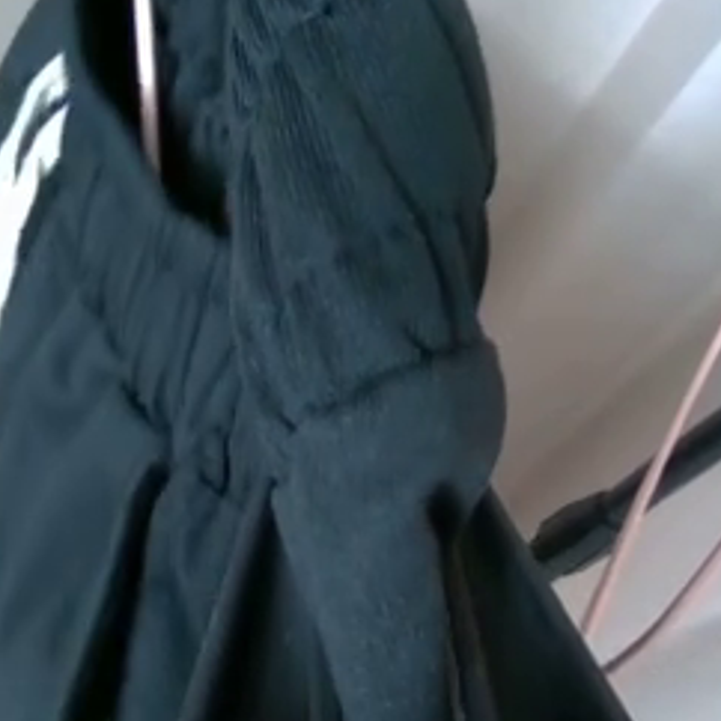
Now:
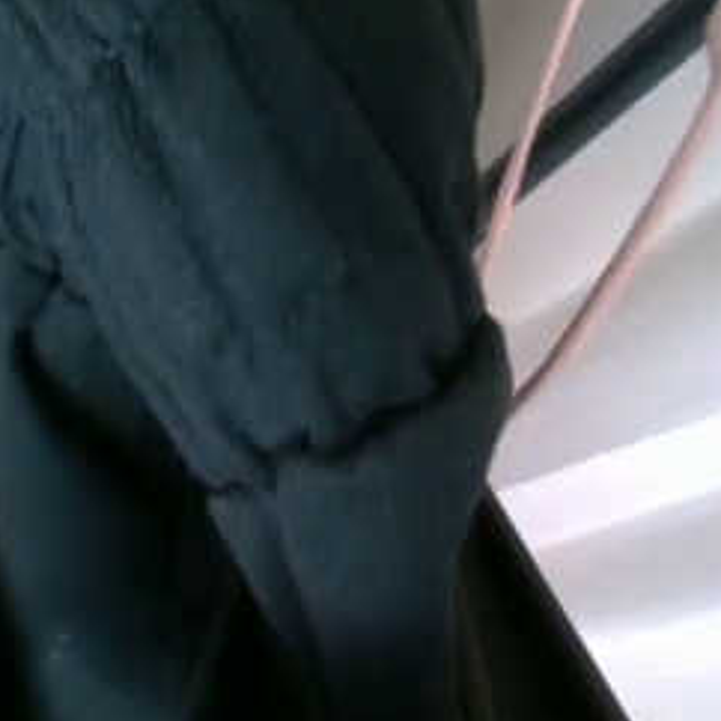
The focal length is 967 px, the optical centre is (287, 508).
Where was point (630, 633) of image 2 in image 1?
out of view
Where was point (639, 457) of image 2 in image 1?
out of view
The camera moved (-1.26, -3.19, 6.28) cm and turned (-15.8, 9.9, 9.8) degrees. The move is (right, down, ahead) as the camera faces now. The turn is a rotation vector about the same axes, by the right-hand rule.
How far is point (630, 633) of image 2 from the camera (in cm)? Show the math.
In image 1: out of view, so can't triangulate
Depth by eye ~ 96.1 cm
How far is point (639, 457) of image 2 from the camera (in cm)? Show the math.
In image 1: out of view, so can't triangulate
Depth by eye ~ 79.9 cm
